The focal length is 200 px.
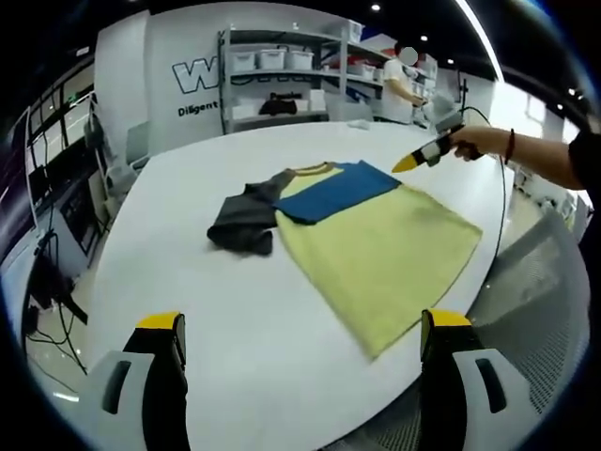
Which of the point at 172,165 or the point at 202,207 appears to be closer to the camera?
the point at 202,207

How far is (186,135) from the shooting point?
2.023 metres

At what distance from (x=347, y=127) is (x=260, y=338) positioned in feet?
3.919

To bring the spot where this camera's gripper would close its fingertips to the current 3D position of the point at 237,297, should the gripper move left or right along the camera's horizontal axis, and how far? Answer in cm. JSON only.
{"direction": "left", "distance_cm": 7.8}

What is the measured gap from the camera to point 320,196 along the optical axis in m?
0.389

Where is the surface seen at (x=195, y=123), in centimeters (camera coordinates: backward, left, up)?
(-201.5, 139.0, 129.8)

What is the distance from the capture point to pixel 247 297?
0.713 ft

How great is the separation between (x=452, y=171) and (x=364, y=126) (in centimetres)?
64.9

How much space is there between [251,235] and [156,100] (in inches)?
103.16

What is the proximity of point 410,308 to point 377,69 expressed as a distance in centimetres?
349.7

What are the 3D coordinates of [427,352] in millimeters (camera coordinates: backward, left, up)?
(-69, -60, -62)

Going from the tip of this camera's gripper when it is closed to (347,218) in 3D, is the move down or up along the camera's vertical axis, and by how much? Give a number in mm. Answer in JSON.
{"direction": "up", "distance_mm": 63}

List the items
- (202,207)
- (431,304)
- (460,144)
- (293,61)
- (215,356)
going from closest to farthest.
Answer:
(215,356)
(431,304)
(460,144)
(202,207)
(293,61)

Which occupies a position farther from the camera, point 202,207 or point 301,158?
point 301,158

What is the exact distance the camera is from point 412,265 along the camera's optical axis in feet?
0.829

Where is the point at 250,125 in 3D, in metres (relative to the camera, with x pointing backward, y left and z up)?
(-2.128, 0.662, 1.209)

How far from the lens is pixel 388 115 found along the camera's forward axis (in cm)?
149.8

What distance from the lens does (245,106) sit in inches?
70.41

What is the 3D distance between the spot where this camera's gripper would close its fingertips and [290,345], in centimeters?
8.5

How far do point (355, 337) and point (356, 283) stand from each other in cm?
7.2

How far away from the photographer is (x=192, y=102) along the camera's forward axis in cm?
185.2

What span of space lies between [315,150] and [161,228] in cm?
53.3

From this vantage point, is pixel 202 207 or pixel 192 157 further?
pixel 192 157

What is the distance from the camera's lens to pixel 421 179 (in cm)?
49.4

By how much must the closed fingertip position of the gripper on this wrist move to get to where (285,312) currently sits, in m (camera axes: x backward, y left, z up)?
(-0.080, 0.018, -0.045)

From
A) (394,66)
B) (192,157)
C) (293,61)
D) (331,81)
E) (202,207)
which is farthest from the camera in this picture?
(331,81)

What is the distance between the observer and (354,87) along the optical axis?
2.864 meters
